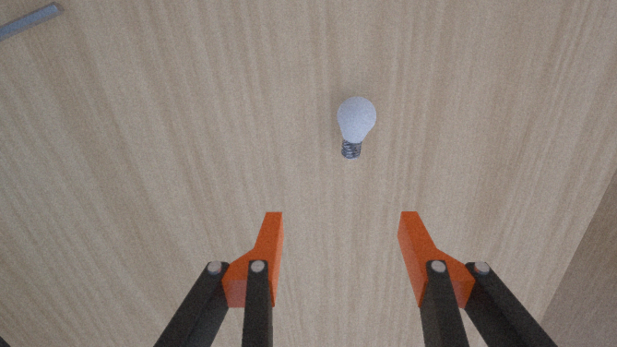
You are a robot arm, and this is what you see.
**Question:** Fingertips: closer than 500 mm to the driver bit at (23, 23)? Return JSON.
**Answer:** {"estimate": true}

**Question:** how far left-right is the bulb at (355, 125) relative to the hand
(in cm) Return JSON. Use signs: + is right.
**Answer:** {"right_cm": 1.3}

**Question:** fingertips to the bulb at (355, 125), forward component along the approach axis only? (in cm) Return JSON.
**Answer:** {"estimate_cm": 7.0}

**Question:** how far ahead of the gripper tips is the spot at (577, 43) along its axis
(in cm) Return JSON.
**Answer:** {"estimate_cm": 10.2}

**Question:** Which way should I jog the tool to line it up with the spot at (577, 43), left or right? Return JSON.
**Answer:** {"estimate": "right"}

